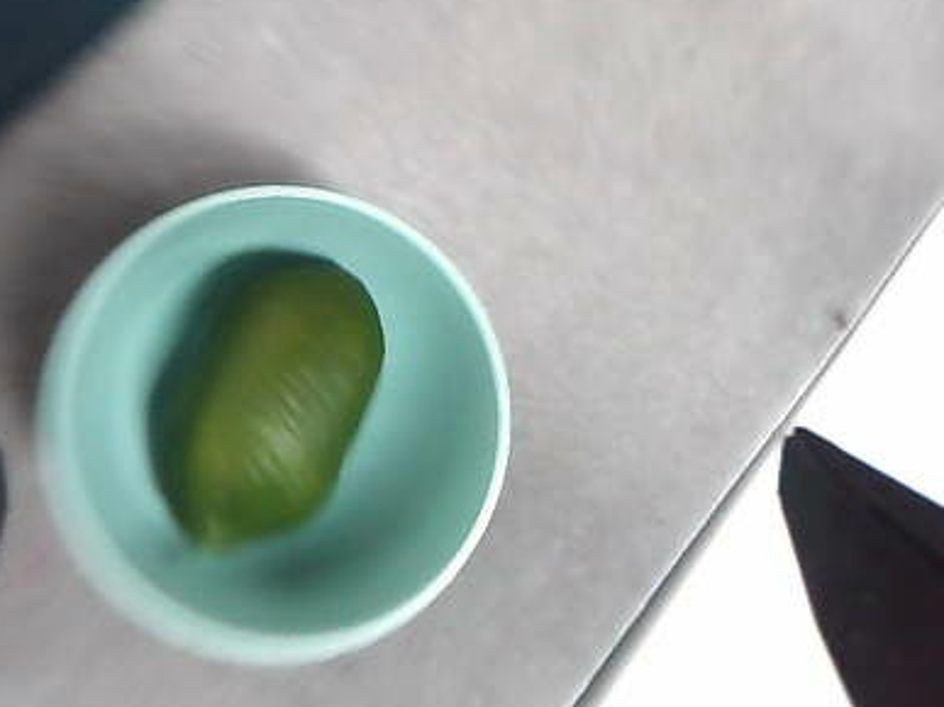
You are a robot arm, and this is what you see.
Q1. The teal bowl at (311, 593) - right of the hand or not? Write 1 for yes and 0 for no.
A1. 0

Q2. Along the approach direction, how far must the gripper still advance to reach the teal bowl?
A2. 14 cm

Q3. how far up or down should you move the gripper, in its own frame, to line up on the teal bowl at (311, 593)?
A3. down 13 cm

